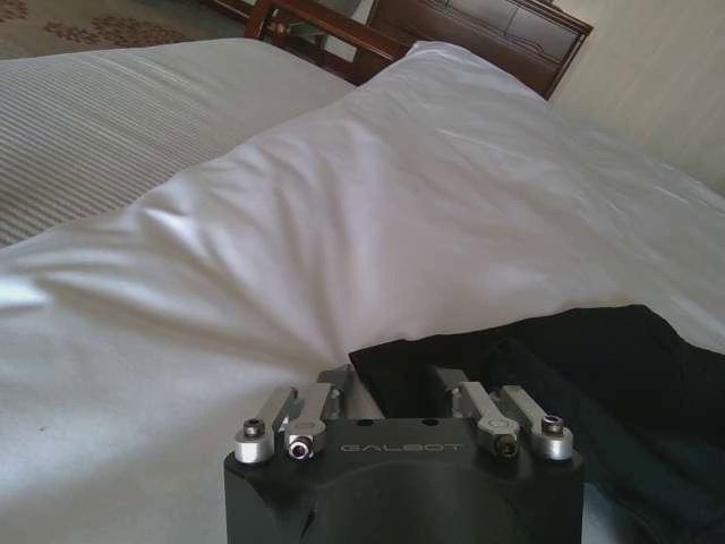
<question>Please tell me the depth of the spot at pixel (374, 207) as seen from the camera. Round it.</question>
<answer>Approximately 32 cm</answer>
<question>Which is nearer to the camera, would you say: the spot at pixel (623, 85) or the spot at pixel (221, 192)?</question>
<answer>The spot at pixel (221, 192)</answer>
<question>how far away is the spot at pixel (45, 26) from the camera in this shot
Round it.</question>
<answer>Approximately 185 cm</answer>
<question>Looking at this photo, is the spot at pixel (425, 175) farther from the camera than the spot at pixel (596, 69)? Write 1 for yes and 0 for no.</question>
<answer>0</answer>
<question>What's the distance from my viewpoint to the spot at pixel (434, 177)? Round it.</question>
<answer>Approximately 40 cm</answer>
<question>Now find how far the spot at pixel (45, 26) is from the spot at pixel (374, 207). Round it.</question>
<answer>Approximately 226 cm</answer>
